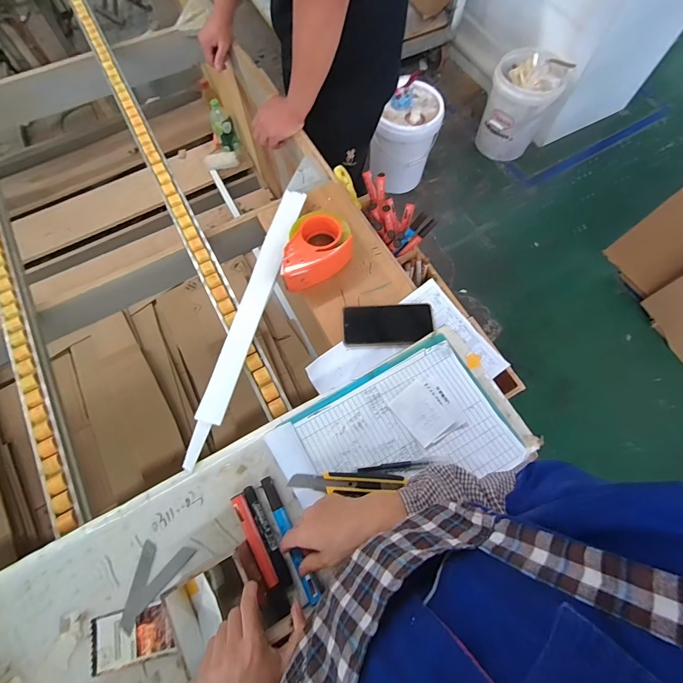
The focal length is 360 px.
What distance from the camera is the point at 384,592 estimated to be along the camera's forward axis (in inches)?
10.28

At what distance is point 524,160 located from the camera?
172.9 cm

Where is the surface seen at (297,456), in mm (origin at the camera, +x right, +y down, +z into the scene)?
(-64, 168, 525)

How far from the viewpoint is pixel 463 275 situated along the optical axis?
5.364ft

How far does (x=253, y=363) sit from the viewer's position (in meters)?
0.62

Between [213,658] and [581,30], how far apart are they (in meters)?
2.17

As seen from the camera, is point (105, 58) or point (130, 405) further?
point (130, 405)

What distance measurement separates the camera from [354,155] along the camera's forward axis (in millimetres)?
1001

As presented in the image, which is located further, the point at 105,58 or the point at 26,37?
the point at 26,37

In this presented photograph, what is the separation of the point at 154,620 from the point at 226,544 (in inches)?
4.85

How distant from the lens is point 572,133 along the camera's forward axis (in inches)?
68.00

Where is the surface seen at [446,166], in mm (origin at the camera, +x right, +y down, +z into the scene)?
(524, -873, 1794)

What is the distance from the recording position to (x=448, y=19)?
177.3 centimetres

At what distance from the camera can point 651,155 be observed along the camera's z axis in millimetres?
1828

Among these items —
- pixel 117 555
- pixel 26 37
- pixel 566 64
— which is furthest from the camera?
pixel 566 64

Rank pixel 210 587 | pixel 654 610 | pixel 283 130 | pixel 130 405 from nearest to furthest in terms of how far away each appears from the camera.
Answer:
1. pixel 654 610
2. pixel 210 587
3. pixel 283 130
4. pixel 130 405

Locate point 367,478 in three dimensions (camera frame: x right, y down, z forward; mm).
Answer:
(37, 194, 509)

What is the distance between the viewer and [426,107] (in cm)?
146.9

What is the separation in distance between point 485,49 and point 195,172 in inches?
62.22

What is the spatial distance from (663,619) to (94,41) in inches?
51.70

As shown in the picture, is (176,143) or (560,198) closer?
(176,143)

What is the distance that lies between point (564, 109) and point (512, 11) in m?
0.50

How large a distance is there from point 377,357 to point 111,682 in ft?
1.85
